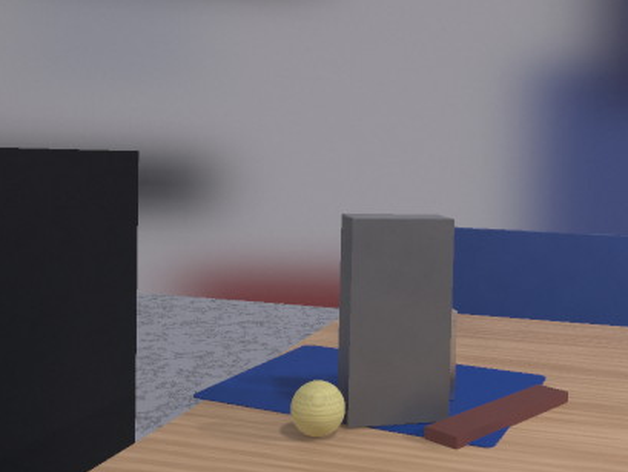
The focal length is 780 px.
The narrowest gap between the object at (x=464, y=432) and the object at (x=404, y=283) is 0.3 inches.
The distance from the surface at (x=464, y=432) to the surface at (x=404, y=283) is 4.6 inches.
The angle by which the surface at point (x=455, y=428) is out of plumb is 89°.
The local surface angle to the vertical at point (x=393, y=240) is 0°.
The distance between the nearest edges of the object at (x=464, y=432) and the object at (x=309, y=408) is 2.3 inches.
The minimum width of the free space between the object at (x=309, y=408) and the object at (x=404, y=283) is 0.2 inches.
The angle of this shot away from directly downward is 84°.
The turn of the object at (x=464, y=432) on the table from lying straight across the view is 42°.
